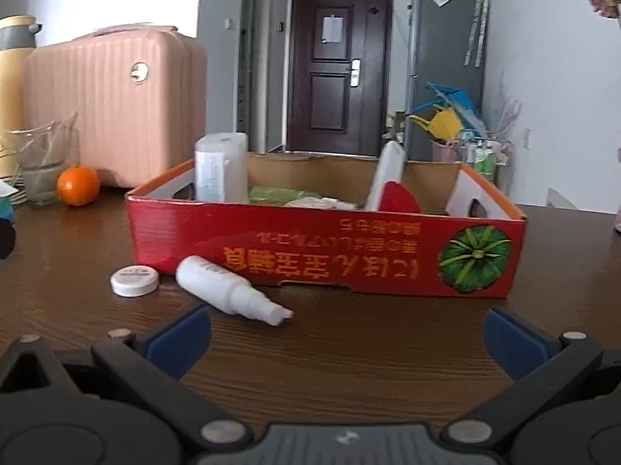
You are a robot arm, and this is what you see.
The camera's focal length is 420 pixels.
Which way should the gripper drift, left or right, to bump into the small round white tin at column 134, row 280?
left
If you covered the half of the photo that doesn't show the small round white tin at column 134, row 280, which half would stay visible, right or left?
left
